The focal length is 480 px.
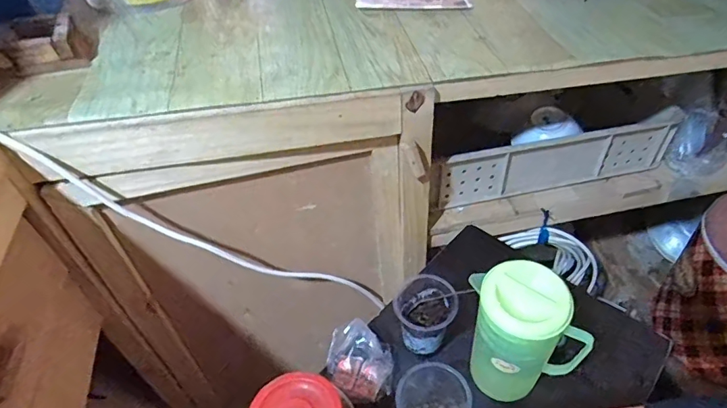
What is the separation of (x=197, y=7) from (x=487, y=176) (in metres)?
0.64

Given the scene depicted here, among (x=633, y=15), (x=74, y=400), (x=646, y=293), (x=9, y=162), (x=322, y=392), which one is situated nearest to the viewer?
(x=322, y=392)

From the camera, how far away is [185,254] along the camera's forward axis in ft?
2.94

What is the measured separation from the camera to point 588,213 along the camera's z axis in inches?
39.21

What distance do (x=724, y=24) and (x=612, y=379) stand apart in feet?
2.21

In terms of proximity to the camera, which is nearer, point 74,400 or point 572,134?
point 74,400

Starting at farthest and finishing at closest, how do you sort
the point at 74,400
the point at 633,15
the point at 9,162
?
the point at 633,15
the point at 74,400
the point at 9,162

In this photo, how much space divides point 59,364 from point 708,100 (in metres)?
1.39

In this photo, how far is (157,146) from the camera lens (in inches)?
27.67

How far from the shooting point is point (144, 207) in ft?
2.59

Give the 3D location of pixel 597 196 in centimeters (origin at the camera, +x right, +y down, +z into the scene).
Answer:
(51.3, -1.5, 98.7)

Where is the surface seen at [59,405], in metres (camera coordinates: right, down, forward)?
(-0.421, 0.283, 0.717)

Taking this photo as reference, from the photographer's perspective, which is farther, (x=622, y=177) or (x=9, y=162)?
(x=622, y=177)

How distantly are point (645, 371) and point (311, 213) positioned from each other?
604 mm

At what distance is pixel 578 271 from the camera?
1075 mm

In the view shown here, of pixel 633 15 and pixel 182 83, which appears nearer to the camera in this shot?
pixel 182 83

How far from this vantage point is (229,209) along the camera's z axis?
84.4cm

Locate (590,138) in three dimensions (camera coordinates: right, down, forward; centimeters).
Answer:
(46.2, -13.2, 91.7)

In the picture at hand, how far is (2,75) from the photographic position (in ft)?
2.44

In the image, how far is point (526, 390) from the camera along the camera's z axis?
648mm

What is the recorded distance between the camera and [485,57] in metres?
0.76

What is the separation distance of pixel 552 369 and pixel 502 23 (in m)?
0.60

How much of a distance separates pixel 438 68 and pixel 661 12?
53.7cm
